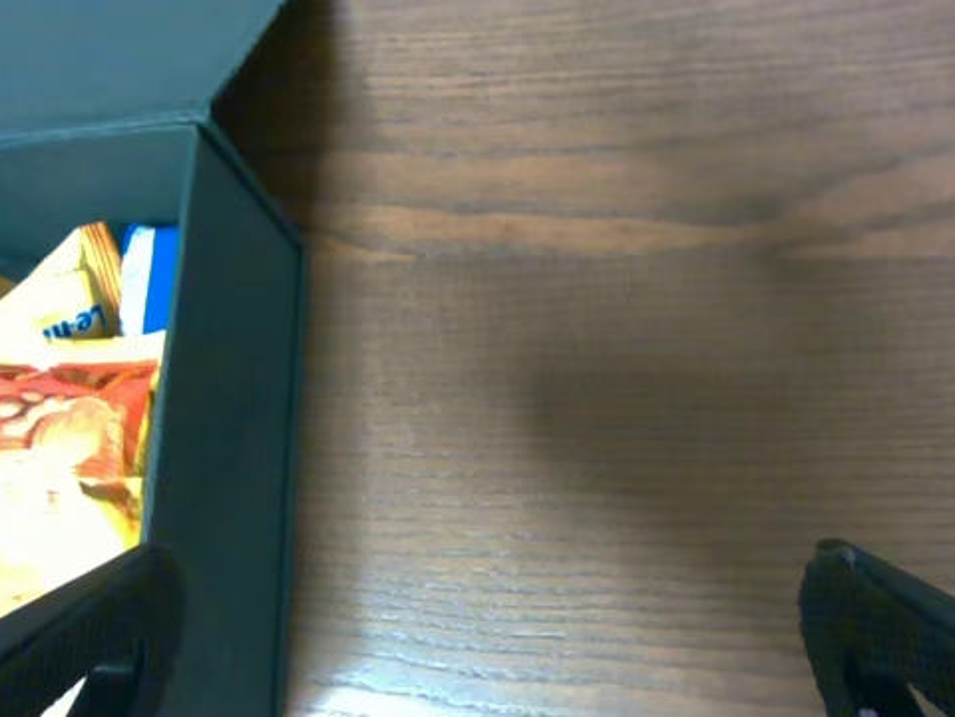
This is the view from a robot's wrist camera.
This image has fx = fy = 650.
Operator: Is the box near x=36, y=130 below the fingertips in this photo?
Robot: No.
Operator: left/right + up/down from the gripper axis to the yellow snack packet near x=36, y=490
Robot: Go 11.6 cm to the left and 2.9 cm down.
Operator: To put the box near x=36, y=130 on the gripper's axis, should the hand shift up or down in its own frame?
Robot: To aim directly at the box near x=36, y=130, the end effector must shift, in its own frame, up.
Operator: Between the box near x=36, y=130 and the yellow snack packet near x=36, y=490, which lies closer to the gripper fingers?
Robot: The closer one is the yellow snack packet.
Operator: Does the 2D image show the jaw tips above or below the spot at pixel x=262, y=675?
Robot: The jaw tips appear above the spot at pixel x=262, y=675 in the 2D image.
